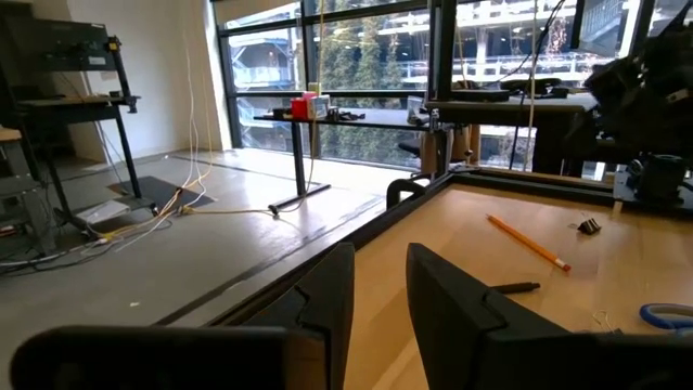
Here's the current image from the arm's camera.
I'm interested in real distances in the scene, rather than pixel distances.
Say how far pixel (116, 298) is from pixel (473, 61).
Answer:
11.0 ft.
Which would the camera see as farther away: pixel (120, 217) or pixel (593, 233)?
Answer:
Pixel (120, 217).
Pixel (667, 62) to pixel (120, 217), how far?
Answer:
11.3 ft.
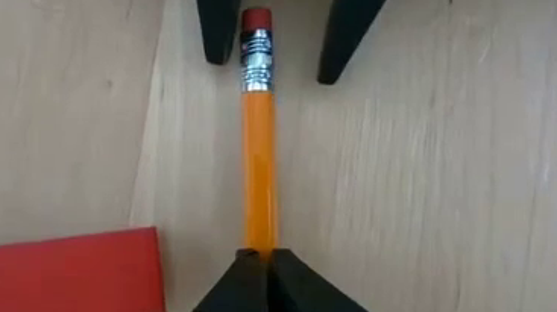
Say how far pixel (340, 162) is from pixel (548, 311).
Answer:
0.2 ft.
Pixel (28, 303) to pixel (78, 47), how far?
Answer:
0.2 ft.
